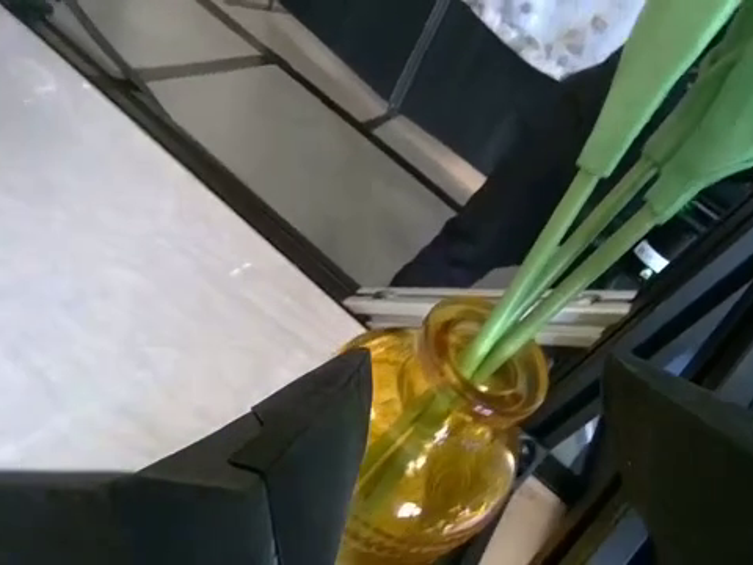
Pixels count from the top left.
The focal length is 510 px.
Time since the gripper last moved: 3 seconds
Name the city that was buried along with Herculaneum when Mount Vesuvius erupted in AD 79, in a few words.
The Roman city of Pompeii
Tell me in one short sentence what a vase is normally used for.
A vase is normally used for holding and displaying flowers.
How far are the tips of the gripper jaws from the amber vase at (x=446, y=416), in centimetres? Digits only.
1.6
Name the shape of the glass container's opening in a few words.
Round, with a rolled rim
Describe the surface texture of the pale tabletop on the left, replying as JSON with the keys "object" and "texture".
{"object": "pale tabletop", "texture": "smooth and slightly glossy"}
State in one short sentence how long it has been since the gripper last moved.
It has been 3 seconds since the gripper last moved.
